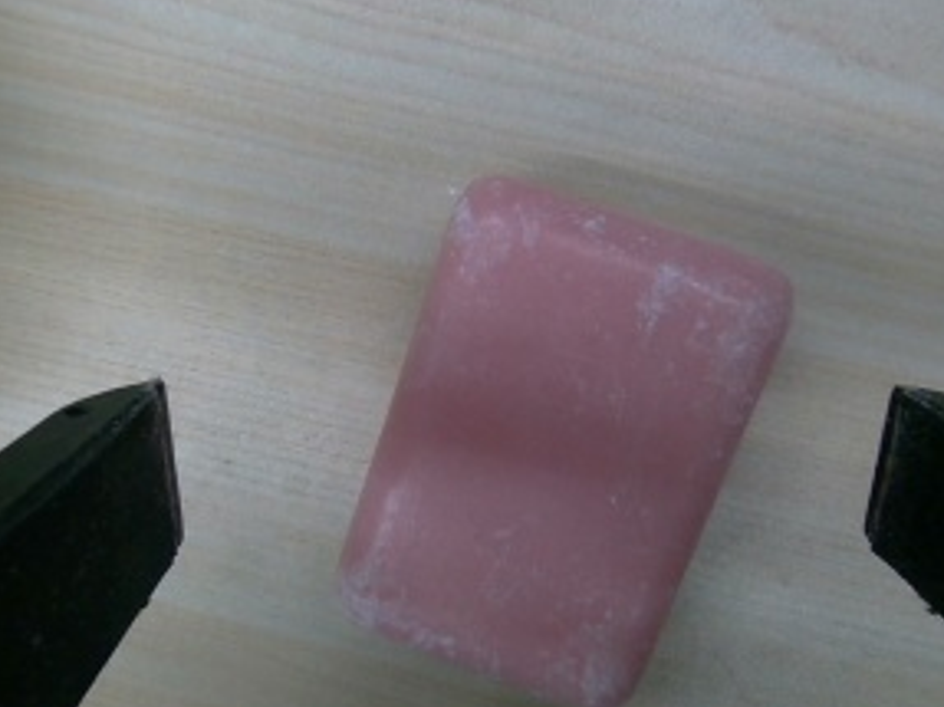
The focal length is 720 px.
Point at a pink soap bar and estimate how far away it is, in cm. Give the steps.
Location: (567, 432)
Endpoints: (463, 662), (639, 222)
Apparent size = sqrt((639 - 463)^2 + (662 - 222)^2) = 474 px
Actual size: about 7.5 cm
Depth = focal length * actual size / apparent size = 720 * 7.5 / 474 = 11.4 cm
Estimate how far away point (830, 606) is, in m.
0.14
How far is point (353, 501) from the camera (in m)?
0.14
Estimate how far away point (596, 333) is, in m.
0.11
